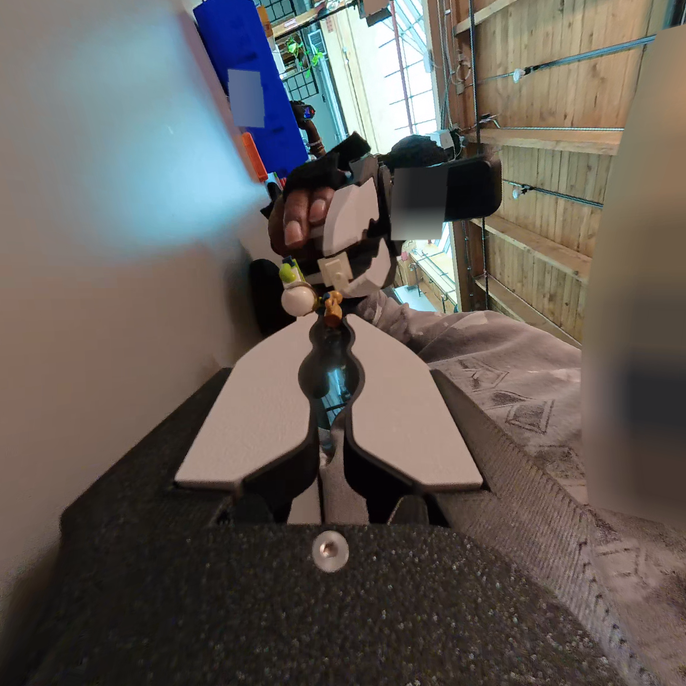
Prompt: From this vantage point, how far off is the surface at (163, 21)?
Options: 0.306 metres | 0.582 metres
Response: 0.306 metres

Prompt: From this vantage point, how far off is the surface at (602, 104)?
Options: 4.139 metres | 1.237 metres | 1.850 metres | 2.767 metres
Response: 2.767 metres

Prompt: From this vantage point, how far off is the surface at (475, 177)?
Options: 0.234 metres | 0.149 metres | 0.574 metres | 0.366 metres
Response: 0.234 metres

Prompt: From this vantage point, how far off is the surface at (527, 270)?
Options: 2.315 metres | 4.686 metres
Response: 4.686 metres

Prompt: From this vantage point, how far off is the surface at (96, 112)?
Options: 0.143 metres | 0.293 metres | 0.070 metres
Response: 0.143 metres

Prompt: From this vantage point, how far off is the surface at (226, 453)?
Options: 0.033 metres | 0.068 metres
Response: 0.068 metres

